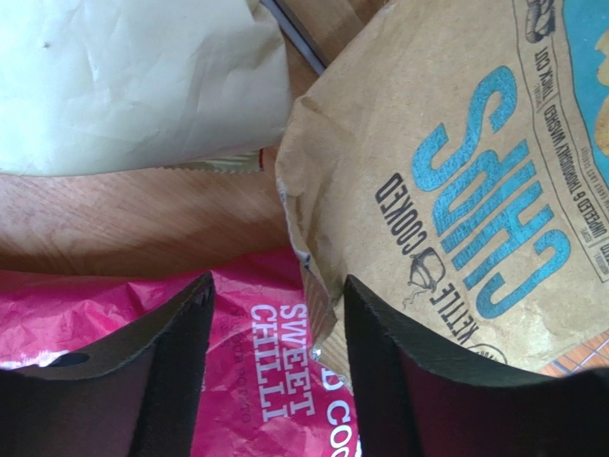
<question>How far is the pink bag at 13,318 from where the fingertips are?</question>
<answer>9.3 cm away.</answer>
